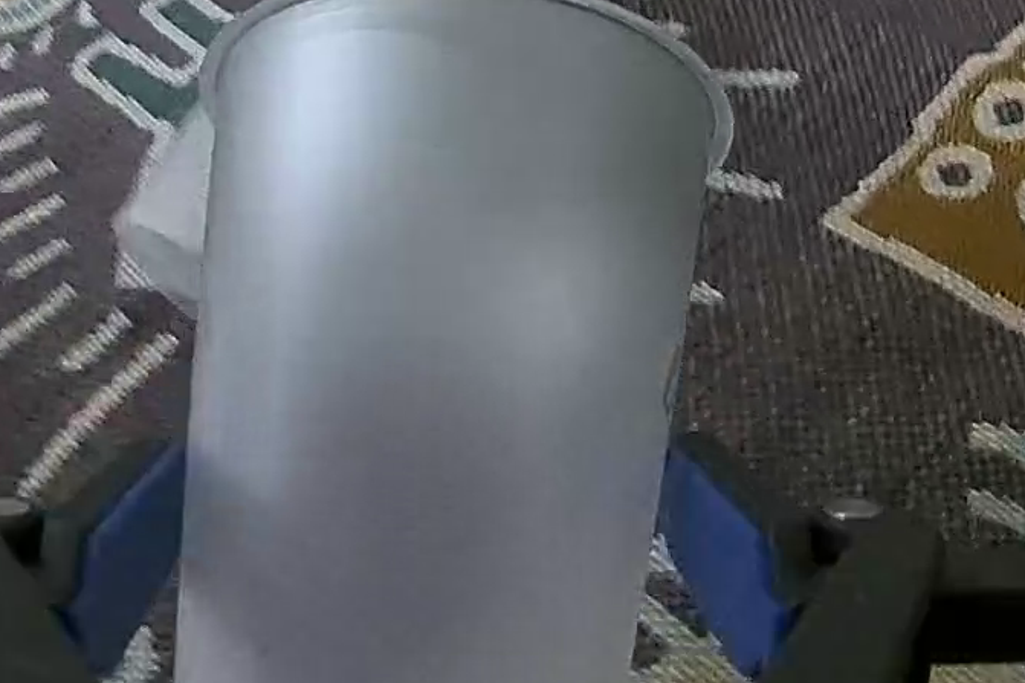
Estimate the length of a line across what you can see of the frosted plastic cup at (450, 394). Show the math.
True size ~ 5.8 cm
Edge pixels: (192, 382), (672, 406)
Size in pixels = sqrt((672 - 192)**2 + (406 - 382)**2) = 481 px
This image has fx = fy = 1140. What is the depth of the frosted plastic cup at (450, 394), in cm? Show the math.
Depth = focal length * true size / size in pixels = 1140 * 5.8 / 481 = 13.7 cm
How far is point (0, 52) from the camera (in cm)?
40.6
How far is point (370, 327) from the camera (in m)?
0.125
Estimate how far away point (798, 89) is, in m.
0.324
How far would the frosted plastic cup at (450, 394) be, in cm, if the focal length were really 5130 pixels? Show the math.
Depth = focal length * true size / size in pixels = 5130 * 5.8 / 481 = 61.9 cm
